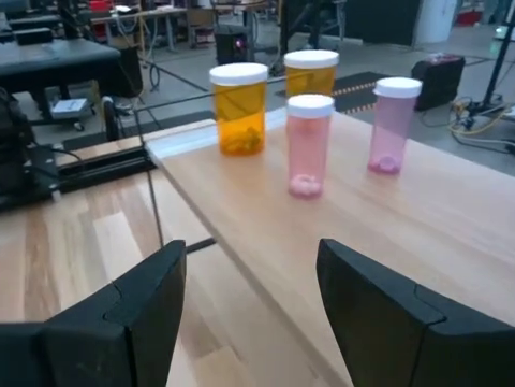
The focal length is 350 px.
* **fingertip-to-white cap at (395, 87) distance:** 17.1 centimeters
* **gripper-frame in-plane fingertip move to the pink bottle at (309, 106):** 4.0 centimeters right, 3.3 centimeters up
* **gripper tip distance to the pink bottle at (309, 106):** 12.1 centimeters
